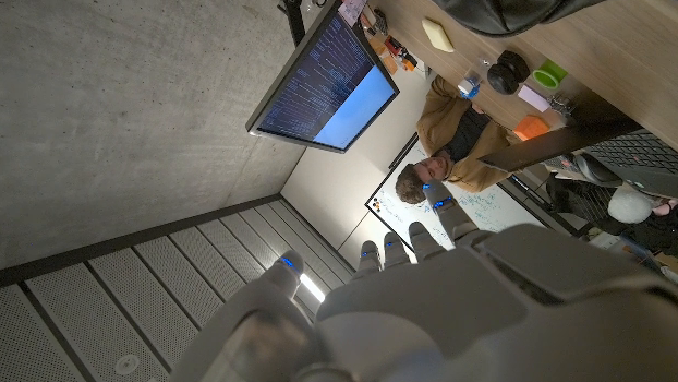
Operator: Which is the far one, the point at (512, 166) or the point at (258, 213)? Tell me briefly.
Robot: Looks like the point at (258, 213).
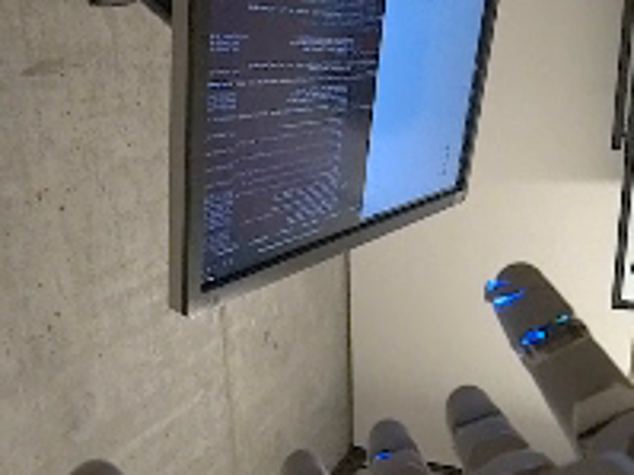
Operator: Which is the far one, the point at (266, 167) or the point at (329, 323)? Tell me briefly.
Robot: Looks like the point at (329, 323).
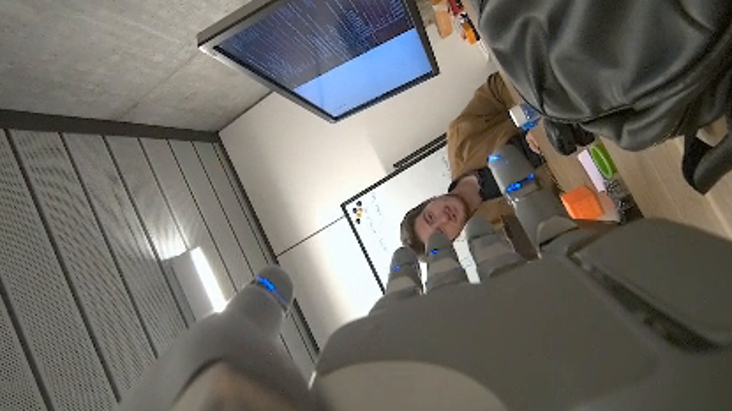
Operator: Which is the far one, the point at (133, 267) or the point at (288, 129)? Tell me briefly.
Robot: Looks like the point at (288, 129).
